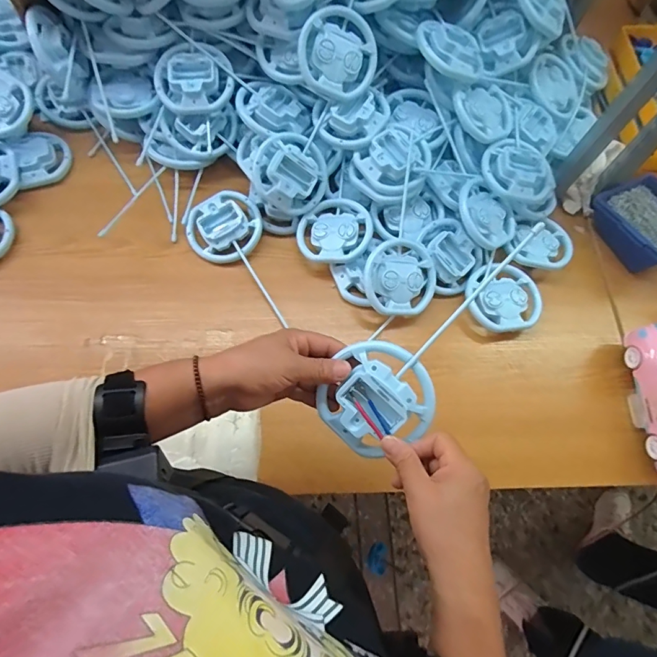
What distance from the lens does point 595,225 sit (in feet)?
2.12

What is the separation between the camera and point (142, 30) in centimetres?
57.2

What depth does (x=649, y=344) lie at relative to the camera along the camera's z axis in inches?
20.59

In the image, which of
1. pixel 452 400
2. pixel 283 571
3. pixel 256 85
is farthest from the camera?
pixel 256 85

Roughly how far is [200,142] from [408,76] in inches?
12.45

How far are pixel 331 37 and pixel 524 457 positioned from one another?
0.56 metres

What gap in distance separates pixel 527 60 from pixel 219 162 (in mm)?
457

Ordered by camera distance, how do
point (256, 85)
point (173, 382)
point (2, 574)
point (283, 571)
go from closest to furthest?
point (2, 574) → point (283, 571) → point (173, 382) → point (256, 85)

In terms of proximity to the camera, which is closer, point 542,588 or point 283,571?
point 283,571

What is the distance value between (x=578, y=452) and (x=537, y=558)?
29.60 inches

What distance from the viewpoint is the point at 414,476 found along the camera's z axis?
0.34m

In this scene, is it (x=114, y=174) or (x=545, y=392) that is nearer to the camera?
(x=545, y=392)

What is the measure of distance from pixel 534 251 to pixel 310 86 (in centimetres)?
37.6

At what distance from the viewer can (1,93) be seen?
23.02 inches

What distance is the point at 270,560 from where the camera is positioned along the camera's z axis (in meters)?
0.26

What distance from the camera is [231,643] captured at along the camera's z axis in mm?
153

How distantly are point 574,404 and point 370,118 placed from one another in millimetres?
455

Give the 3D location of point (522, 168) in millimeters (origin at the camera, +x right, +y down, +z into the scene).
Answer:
(260, -215, 578)

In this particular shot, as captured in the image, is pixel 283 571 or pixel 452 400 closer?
pixel 283 571

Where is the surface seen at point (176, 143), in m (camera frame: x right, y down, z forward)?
(-0.213, -0.261, 0.607)

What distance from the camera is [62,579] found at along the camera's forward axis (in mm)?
140

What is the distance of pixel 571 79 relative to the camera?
65.4cm

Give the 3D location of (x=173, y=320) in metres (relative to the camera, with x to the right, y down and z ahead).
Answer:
(-0.207, -0.011, 0.576)
